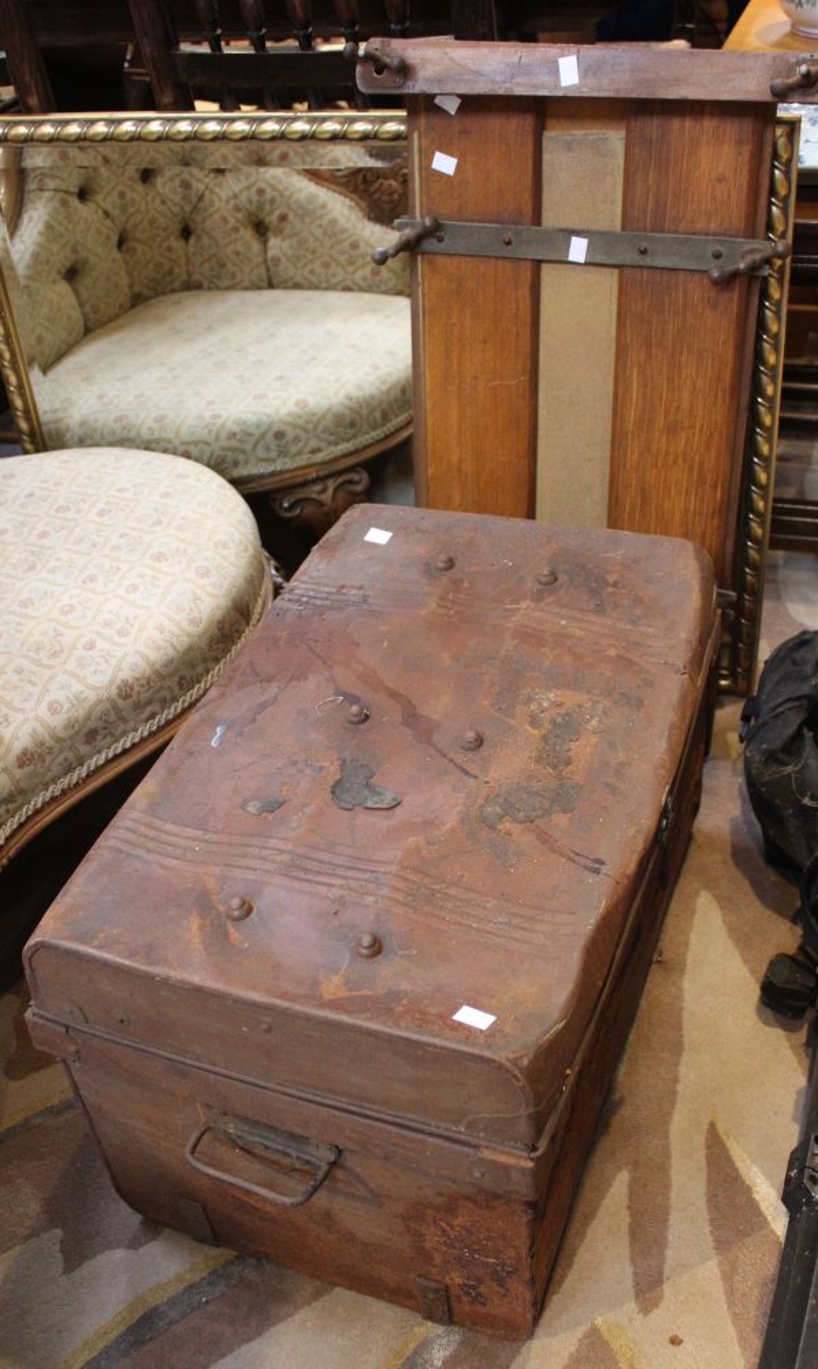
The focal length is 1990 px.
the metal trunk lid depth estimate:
1.8 m
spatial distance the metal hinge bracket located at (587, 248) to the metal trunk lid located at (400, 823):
0.7 m
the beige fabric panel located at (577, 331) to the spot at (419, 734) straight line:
0.6 m
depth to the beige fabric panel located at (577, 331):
2.2 m
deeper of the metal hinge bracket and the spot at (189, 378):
The spot at (189, 378)
